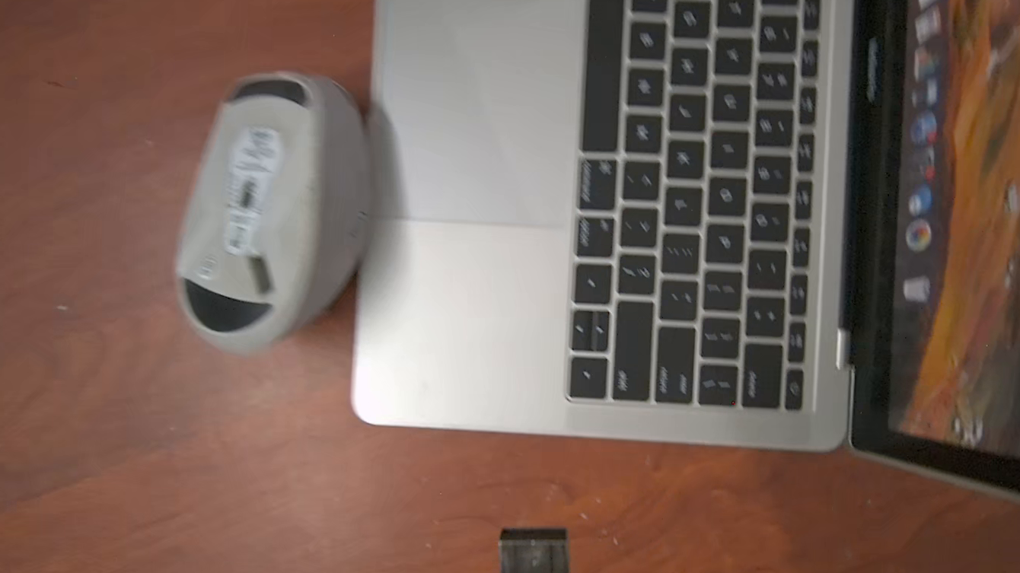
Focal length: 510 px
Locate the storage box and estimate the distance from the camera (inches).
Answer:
I'd need a view that shows the storage box, and this one doesn't.
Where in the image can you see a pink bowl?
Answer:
I can't spot any pink bowl.
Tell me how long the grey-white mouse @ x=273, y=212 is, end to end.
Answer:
4.0 inches.
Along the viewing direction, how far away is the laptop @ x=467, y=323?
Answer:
8.8 inches.
